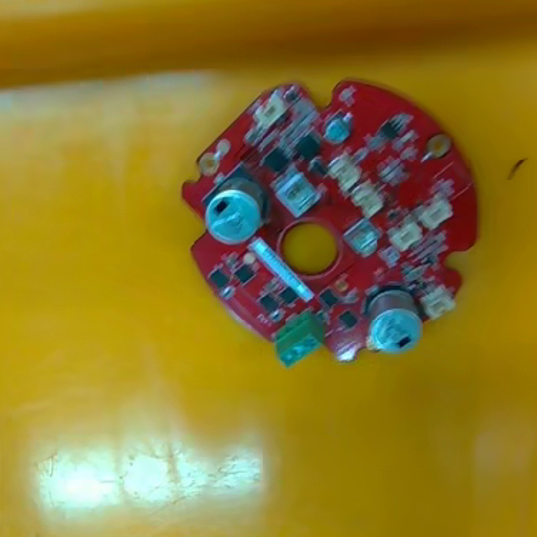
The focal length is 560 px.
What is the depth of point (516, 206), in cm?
18.5
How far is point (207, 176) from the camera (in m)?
0.178
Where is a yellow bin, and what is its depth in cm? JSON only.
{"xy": [73, 369], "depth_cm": 21.6}
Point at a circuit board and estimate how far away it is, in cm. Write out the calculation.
Position in the image: (390, 192)
Opposite edges: (237, 120), (435, 318)
Size in pixels = √((435 - 237)² + (318 - 120)²) = 280 px
True size ≈ 8.9 cm
Distance = focal length · true size / size in pixels = 560 · 8.9 / 280 = 17.8 cm
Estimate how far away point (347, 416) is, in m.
0.220
